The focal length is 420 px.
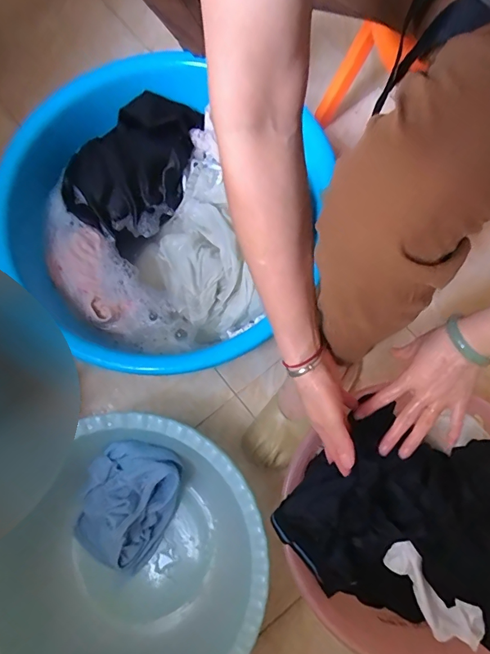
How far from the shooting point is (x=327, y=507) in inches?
18.88

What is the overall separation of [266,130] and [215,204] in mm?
353

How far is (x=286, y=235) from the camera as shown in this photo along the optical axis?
1.164ft

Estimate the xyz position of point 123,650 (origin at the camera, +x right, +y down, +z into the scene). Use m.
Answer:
(-0.160, 0.429, 0.547)

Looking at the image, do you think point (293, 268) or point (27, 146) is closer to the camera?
point (293, 268)

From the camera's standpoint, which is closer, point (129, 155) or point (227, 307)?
point (227, 307)

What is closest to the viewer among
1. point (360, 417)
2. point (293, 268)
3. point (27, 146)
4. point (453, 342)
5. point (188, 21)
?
point (293, 268)

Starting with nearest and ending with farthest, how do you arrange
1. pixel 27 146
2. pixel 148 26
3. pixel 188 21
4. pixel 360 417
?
pixel 360 417
pixel 188 21
pixel 27 146
pixel 148 26

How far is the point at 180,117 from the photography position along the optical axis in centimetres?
70.8

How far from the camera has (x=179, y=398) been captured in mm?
702

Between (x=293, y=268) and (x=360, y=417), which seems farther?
(x=360, y=417)

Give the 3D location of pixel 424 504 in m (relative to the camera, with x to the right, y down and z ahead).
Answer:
(0.208, 0.206, 0.471)

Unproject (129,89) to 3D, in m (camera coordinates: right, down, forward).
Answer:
(-0.183, -0.376, 0.698)

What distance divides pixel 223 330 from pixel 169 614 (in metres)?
0.412

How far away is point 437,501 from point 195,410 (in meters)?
0.389

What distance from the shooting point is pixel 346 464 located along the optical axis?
437mm

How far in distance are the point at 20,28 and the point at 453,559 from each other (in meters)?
1.189

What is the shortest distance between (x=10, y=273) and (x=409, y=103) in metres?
0.595

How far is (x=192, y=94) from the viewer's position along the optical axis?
2.349 feet

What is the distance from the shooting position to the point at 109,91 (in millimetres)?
689

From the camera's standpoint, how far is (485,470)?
0.459 meters

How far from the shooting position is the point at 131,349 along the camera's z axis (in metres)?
0.634

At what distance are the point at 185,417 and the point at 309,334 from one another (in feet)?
1.185
